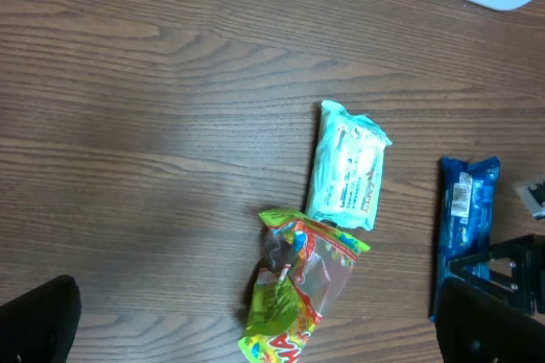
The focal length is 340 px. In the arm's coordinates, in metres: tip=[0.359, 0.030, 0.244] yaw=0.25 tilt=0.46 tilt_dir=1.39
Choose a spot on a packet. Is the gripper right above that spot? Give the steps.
Packet: at (342, 199)
Spot straight below the gripper: (200, 199)
Error right in the picture ~ 0.141 m
Error up in the picture ~ 0.001 m
Picture right, in the arm's axes = (cos(yaw), sin(yaw)) = (cos(0.25), sin(0.25)) = (0.969, 0.247)
Picture up, in the arm's axes = (-sin(yaw), cos(yaw)) = (-0.247, 0.969)
Move = error right * picture right + error up * picture up = 0.141 * (0.969, 0.247) + 0.001 * (-0.247, 0.969) = (0.136, 0.036) m
Goal = tip + move = (0.359, 0.030) + (0.136, 0.036) = (0.495, 0.066) m
Distance to move = sqrt(0.136**2 + 0.036**2) = 0.141 m
Lined up (within 0.02 m)? 0.141 >= 0.02, so no
